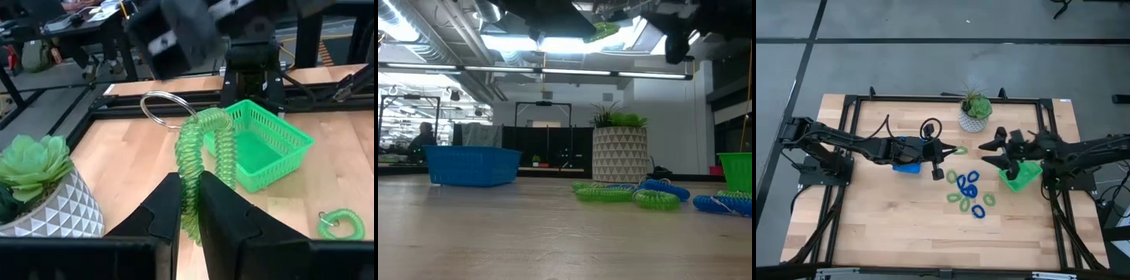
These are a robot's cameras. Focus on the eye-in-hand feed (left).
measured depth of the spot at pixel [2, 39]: 188.7 cm
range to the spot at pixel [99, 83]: 284.8 cm
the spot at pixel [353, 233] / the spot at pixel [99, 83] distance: 284.9 cm
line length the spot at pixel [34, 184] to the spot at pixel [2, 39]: 216.6 cm
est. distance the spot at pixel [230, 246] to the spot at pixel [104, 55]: 307.6 cm
